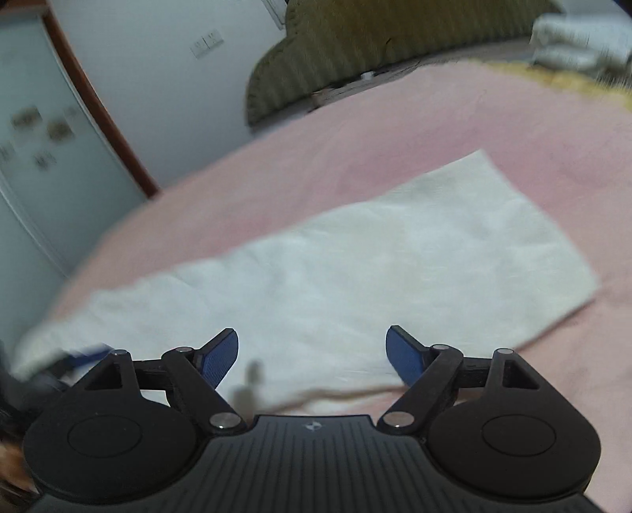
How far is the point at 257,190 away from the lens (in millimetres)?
433

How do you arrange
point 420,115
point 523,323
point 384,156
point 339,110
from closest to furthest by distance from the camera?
1. point 523,323
2. point 384,156
3. point 420,115
4. point 339,110

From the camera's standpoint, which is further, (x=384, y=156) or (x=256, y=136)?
(x=256, y=136)

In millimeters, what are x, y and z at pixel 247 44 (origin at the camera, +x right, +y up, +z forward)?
(-332, 1115, 1159)

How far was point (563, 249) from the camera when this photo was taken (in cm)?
14.2

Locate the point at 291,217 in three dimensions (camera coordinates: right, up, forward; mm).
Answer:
(-23, 52, 317)

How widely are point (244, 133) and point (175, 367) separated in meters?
1.602

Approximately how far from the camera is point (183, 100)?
51.87 inches

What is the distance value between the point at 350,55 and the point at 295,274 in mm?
1389

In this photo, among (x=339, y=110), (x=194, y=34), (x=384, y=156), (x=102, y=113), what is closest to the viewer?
(x=384, y=156)

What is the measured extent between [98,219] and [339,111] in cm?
130.7

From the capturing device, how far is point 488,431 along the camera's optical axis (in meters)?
0.049

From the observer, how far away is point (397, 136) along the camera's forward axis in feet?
1.205

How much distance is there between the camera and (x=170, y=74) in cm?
121.9

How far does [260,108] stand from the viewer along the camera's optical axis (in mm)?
1335

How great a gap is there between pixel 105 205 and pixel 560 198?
1.717 m

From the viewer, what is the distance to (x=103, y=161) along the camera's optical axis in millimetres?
1305

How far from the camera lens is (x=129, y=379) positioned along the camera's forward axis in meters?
0.065

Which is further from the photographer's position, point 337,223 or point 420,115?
point 420,115

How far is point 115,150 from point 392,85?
5.310 ft

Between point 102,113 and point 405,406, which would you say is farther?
point 102,113

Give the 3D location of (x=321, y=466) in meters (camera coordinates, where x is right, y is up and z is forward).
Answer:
(0.002, -0.038, 0.047)

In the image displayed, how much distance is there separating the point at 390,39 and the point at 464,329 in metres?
1.511
